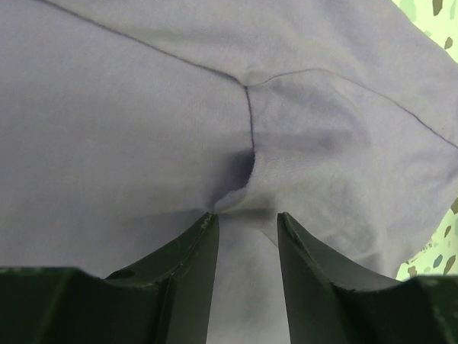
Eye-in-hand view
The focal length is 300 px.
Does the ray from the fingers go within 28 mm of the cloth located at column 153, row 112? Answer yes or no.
no
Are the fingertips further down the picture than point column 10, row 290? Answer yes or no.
No.
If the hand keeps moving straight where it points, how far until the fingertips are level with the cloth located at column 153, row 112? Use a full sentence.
The forward distance from the fingertips along the tool axis to the cloth located at column 153, row 112 is 2.8 cm.
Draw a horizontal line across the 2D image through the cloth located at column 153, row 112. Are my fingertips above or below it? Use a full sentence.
In the 2D image, the fingertips are below the cloth located at column 153, row 112.
